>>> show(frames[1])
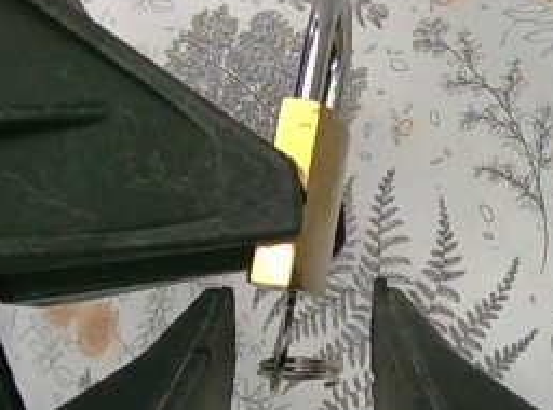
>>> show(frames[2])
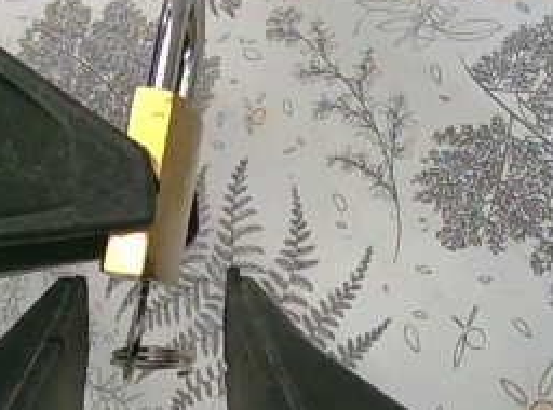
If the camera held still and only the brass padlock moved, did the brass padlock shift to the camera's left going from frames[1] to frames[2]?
yes
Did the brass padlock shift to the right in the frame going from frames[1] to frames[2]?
no
